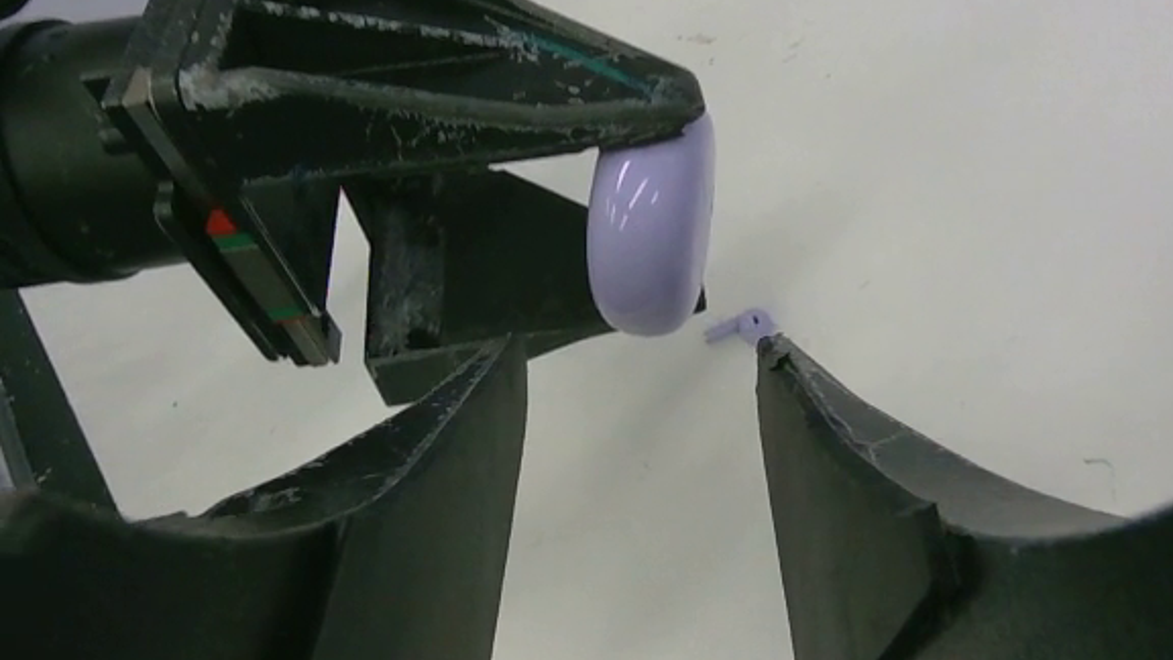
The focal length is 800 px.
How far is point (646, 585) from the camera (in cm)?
30.9
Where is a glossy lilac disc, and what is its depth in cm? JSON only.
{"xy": [654, 192], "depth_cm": 13.7}
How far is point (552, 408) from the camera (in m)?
0.371
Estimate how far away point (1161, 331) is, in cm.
33.0
